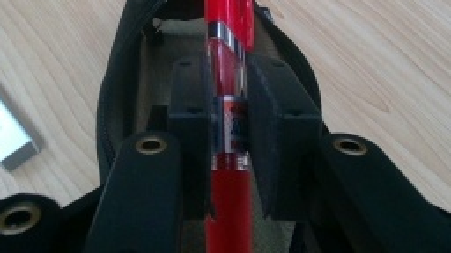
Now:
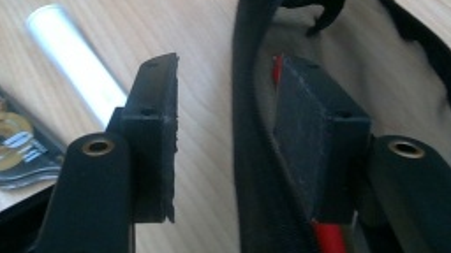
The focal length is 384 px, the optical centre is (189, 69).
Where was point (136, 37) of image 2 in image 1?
[38, 61]
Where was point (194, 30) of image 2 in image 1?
[97, 49]
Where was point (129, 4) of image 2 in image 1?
[32, 28]
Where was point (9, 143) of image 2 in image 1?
out of view
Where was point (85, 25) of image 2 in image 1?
out of view
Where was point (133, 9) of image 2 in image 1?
[36, 33]
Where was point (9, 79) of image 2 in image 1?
out of view
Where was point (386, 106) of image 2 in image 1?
hidden
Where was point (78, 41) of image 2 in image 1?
out of view
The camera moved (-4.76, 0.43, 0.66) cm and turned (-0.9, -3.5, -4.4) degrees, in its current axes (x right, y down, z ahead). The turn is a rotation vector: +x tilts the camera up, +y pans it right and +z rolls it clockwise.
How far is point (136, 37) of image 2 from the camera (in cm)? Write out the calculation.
In image 1: (38, 61)
Lens distortion: small
Corrected for the turn = (38, 61) rotated by (0.9, 3.5, 4.4) degrees = (66, 45)
Disparity in x = 66 − 136 = -70 px
Pixels from centre = 66 − 189 = -123 px
Depth = (focal length × move right − pixels from centre × move ahead) ÷ disparity = (384 × (-4.76) − (-123) × 0.66) ÷ (-70) = (-1827.84 − (-81.18)) ÷ (-70) = -1746.66 ÷ (-70) = 25.0 cm
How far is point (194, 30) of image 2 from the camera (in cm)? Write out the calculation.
In image 1: (97, 49)
Lens distortion: small
Corrected for the turn = (97, 49) rotated by (0.9, 3.5, 4.4) degrees = (123, 37)
Disparity in x = 123 − 194 = -71 px
Pixels from centre = 123 − 189 = -66 px
Depth = (focal length × move right − pixels from centre × move ahead) ÷ disparity = (384 × (-4.76) − (-66) × 0.66) ÷ (-71) = (-1827.84 − (-43.56)) ÷ (-71) = -1784.28 ÷ (-71) = 25.1 cm
